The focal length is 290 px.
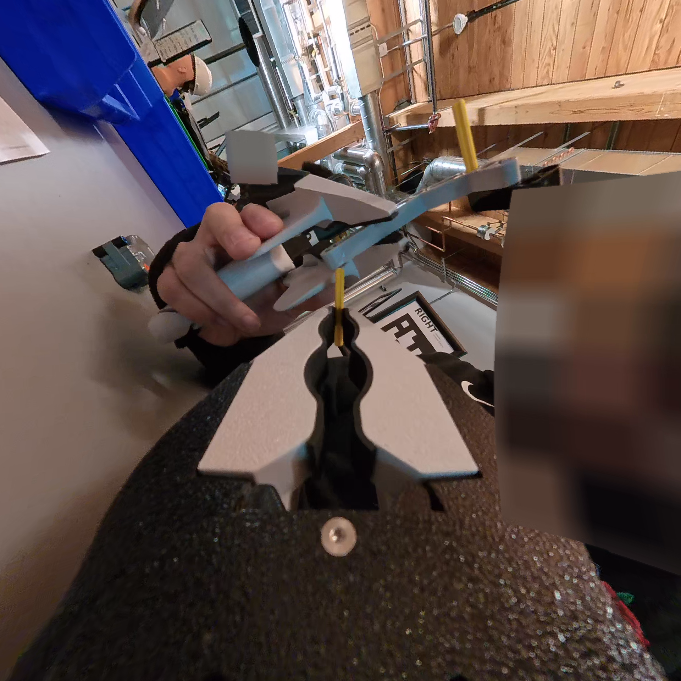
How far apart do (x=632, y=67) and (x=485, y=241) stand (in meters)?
1.377

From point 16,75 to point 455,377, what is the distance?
57.5 cm

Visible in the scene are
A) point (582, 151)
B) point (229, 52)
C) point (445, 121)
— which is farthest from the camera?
point (229, 52)

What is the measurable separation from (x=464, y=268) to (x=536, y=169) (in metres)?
2.002

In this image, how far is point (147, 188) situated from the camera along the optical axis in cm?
48.6

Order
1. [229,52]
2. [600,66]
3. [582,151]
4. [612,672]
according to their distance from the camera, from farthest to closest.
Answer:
1. [229,52]
2. [600,66]
3. [582,151]
4. [612,672]

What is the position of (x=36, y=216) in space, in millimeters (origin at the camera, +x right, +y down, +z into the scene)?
(-192, -79, 181)

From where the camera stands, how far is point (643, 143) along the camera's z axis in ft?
6.456

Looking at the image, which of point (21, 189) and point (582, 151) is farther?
point (582, 151)

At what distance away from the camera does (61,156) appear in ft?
0.836

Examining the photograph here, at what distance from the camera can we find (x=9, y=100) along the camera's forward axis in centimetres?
22.4

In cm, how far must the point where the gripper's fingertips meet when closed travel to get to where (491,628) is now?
12.7

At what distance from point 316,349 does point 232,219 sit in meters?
0.095

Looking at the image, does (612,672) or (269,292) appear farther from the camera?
(269,292)

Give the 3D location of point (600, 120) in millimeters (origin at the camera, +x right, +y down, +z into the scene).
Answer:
(1627, -1380, 1789)

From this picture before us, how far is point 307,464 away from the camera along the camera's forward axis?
0.070 meters

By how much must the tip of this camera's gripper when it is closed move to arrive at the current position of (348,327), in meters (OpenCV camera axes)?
(0.004, 0.009, -0.029)

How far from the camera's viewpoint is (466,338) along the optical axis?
10.697 feet

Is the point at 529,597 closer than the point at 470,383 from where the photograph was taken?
Yes

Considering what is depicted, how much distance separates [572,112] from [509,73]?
100.4 cm

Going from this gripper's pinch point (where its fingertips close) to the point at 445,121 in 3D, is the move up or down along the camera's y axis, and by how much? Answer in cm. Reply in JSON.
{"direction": "up", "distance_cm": 214.0}

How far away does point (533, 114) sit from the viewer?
6.892 ft

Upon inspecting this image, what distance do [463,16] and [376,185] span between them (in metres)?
1.523

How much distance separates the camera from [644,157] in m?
1.581

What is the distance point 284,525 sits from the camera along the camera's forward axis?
5.1 cm

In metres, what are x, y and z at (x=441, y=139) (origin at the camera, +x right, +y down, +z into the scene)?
(1.241, -2.472, 3.515)

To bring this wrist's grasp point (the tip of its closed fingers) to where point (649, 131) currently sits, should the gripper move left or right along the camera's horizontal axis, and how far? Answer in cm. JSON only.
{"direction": "right", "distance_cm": 207.2}
